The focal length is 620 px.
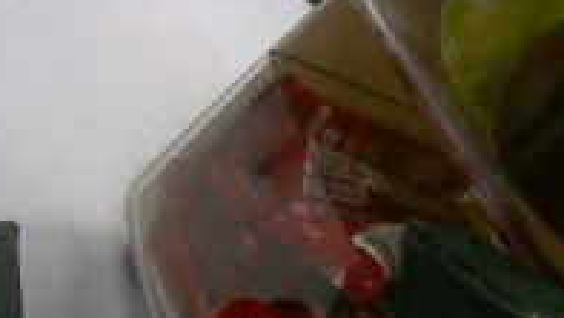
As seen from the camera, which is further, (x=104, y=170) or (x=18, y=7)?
(x=18, y=7)

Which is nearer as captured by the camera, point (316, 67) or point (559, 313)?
point (559, 313)

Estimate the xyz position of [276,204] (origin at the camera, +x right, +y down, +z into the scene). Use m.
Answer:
(-0.002, 0.010, 0.142)

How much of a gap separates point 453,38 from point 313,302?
59 mm

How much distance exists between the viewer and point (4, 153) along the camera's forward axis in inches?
6.99

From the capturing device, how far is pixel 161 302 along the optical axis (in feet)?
0.50

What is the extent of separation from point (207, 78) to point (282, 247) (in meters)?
0.18

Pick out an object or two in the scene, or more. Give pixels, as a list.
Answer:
- clear drawer (293, 307)

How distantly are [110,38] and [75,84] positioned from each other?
4.4 cm

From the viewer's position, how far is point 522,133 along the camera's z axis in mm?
108

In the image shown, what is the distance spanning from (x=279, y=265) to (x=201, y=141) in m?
0.04

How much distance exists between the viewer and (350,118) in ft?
0.48

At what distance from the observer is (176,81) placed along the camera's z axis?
0.926ft

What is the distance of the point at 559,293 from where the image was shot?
81mm

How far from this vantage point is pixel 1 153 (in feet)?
0.58

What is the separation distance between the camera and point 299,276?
0.438ft

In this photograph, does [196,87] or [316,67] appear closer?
[316,67]

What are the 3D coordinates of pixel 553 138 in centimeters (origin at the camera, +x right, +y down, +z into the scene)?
(3.9, -0.3, 10.3)
